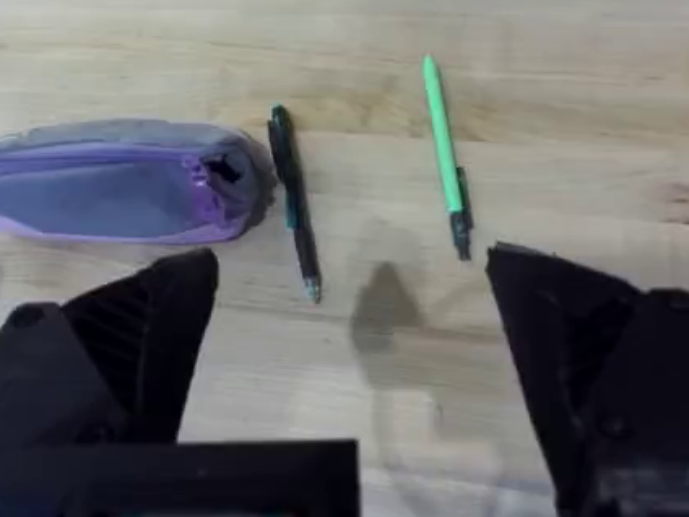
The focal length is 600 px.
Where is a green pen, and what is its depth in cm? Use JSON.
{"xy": [444, 153], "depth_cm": 40.7}
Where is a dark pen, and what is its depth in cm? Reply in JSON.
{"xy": [294, 225], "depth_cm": 42.1}
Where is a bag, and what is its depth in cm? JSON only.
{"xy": [99, 179], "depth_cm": 36.5}
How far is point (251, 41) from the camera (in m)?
0.454
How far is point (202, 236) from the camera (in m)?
0.422
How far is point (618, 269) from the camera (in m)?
0.385
